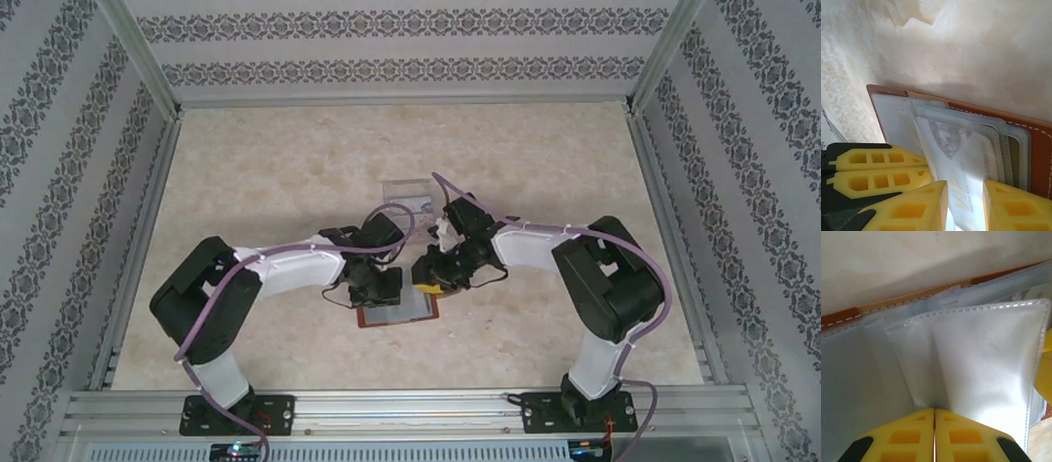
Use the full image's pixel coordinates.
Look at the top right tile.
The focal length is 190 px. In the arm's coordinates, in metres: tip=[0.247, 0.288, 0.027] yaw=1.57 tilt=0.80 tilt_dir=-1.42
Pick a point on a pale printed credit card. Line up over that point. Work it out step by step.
Pale printed credit card: pixel (961, 161)
Going straight down, the gripper lands at: (976, 180)
Offset right in the picture ≈ -0.010 m
Offset up in the picture ≈ 0.007 m
Picture right, in the arm's axes = (cos(yaw), sin(yaw)) = (cos(1.57), sin(1.57)) = (0.001, 1.000)
Picture up, in the arm's axes = (-sin(yaw), cos(yaw)) = (-1.000, 0.001)
Move = offset right × picture right + offset up × picture up = -0.010 × (0.001, 1.000) + 0.007 × (-1.000, 0.001) = (-0.007, -0.010) m
Target = tip + move = (0.247, 0.288) + (-0.007, -0.010) = (0.240, 0.278) m
Length of the move = √((-0.007)² + (-0.010)²) = 0.012 m
Lined up to begin with (within 0.02 m)? 0.012 < 0.02, so yes
